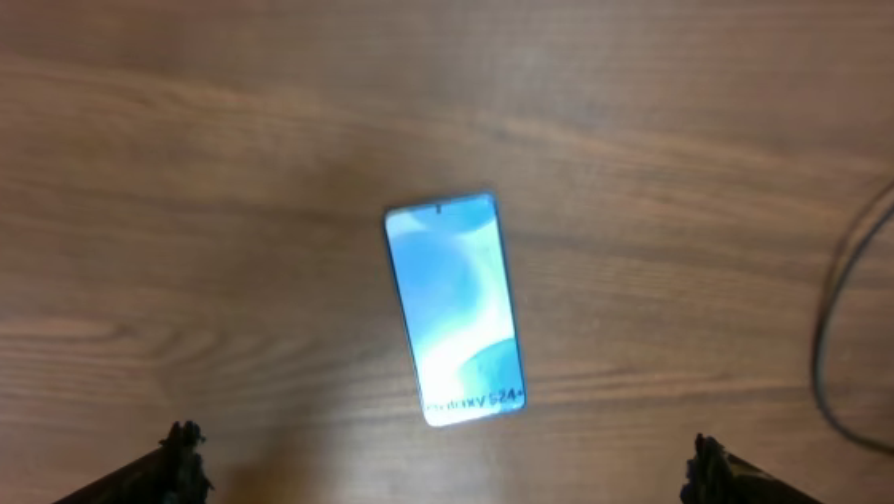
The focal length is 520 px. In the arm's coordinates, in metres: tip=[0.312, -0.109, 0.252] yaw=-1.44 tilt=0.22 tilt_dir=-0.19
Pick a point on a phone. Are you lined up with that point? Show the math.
Phone: pixel (445, 246)
Going straight down, the gripper lands at: (424, 247)
Error right in the picture ~ 0.013 m
Error up in the picture ~ 0.000 m
Picture right, in the arm's axes = (cos(yaw), sin(yaw)) = (cos(-1.44), sin(-1.44)) = (0.130, -0.991)
Picture up, in the arm's axes = (-sin(yaw), cos(yaw)) = (0.991, 0.130)
Move = error right * picture right + error up * picture up = 0.013 * (0.130, -0.991) + 0.000 * (0.991, 0.130) = (0.002, -0.013) m
Goal = tip + move = (0.312, -0.109) + (0.002, -0.013) = (0.314, -0.122) m
Length of the move = sqrt(0.002**2 + (-0.013)**2) = 0.013 m
Lined up (within 0.02 m)? 0.013 < 0.02, so yes
